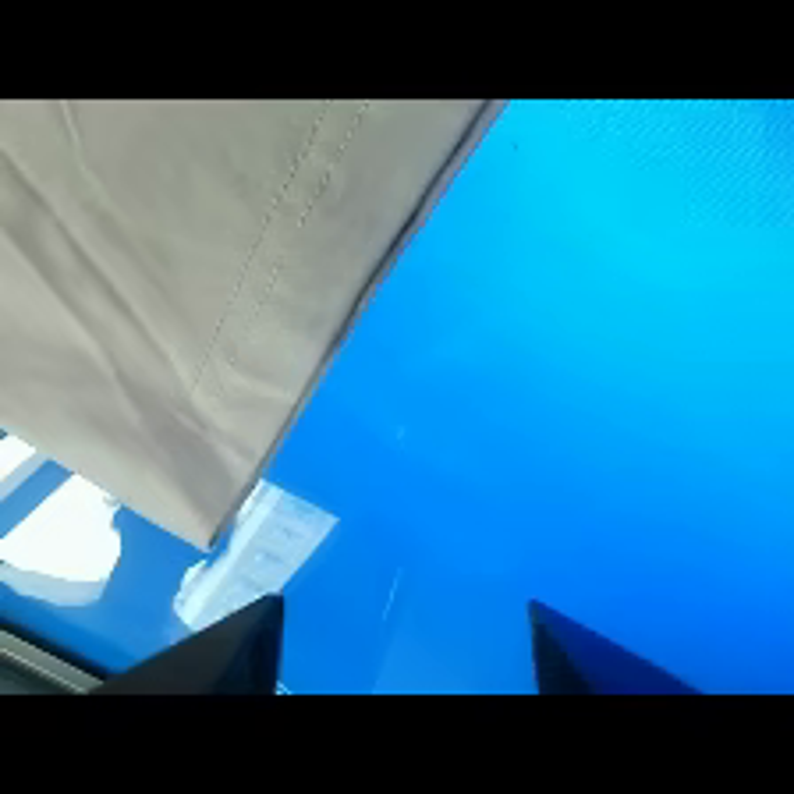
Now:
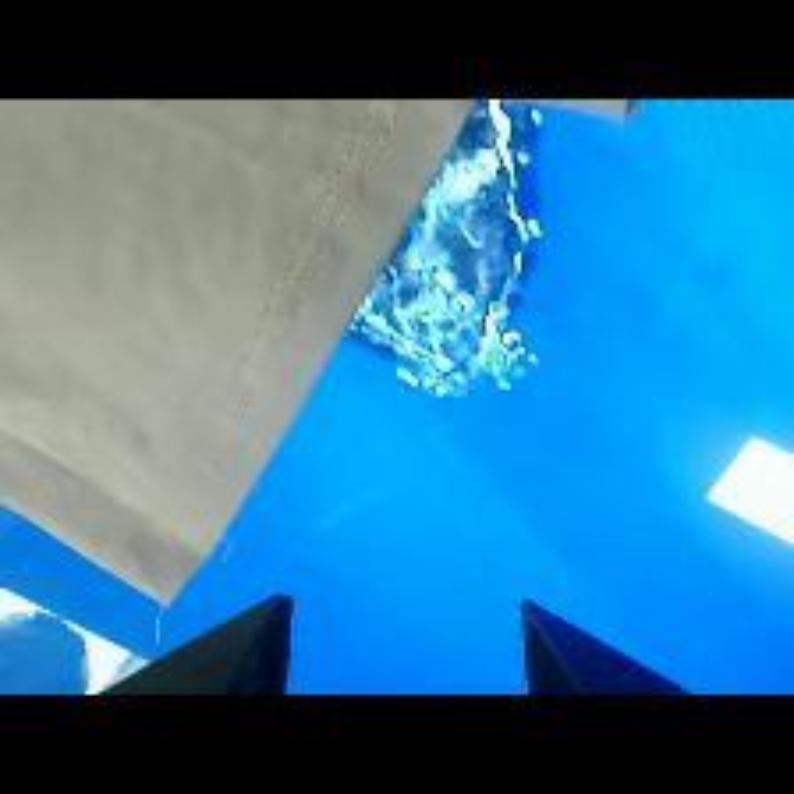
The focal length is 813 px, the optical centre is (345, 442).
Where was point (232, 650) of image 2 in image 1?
on the gripper
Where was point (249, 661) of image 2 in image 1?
on the gripper
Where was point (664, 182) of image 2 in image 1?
out of view
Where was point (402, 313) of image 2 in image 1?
out of view
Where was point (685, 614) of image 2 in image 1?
out of view
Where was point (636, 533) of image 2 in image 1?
out of view
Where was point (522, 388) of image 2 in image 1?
out of view
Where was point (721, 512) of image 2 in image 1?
out of view
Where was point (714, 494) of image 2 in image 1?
out of view
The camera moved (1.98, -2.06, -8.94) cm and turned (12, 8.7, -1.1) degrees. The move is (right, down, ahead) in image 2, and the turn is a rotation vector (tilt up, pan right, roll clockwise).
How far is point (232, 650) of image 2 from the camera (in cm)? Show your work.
Same point in image 1: it moves with the camera, so can't triangulate
Depth: about 13.1 cm
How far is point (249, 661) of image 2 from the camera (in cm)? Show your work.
Same point in image 1: it moves with the camera, so can't triangulate
Depth: about 13.2 cm
